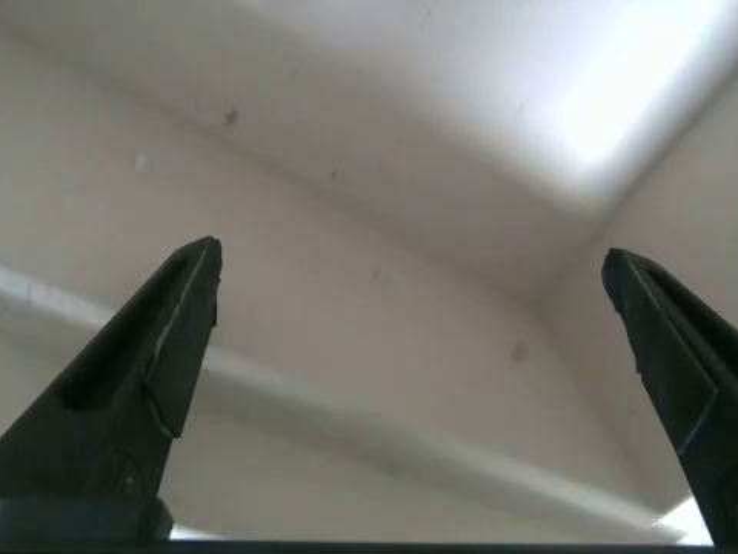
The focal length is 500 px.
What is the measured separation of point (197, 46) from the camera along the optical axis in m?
0.212

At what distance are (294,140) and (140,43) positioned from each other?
7.4 centimetres

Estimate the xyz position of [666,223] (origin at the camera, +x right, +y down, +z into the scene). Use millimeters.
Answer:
(132, -24, 218)

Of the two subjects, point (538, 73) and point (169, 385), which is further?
point (538, 73)

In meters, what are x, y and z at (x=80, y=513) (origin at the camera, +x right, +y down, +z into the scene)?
(-0.034, 0.028, 0.060)

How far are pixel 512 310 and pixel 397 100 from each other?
0.399 ft

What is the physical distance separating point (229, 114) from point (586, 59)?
0.531 ft

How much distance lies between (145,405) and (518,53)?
20.7 centimetres

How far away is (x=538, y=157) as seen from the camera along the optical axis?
0.241 m

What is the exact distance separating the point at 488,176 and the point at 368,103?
6.8 cm

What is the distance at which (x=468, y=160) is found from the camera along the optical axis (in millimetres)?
241

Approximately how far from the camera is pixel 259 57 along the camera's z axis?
8.48 inches

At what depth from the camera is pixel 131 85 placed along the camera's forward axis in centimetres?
21.7

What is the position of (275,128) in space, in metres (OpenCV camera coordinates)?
(-0.042, -0.068, 0.230)

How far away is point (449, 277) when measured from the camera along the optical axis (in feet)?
0.838

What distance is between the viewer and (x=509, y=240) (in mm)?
260

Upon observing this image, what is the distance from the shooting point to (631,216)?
0.237 m

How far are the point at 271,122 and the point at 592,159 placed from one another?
0.505ft

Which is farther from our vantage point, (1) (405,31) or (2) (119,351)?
(1) (405,31)

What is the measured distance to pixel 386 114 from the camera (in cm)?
23.0

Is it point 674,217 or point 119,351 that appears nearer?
point 119,351
